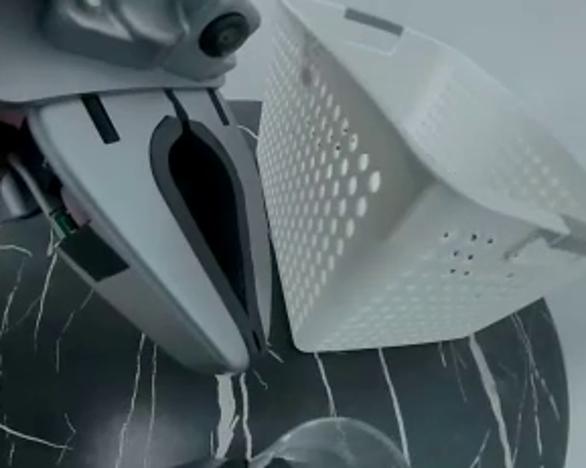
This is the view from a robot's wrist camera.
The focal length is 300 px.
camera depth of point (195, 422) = 20.5 cm
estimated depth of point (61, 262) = 26.8 cm
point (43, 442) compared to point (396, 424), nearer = point (43, 442)
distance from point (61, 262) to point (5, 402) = 14.9 cm
